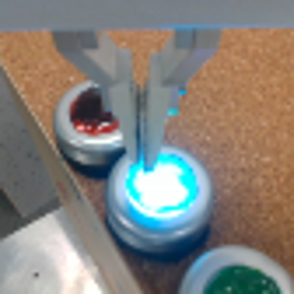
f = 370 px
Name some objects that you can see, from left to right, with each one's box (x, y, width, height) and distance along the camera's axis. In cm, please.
red button light: [70, 88, 49, 48]; 25.5 cm
glowing blue button light: [126, 154, 74, 63]; 22.0 cm
green button light: [203, 266, 77, 28]; 19.4 cm

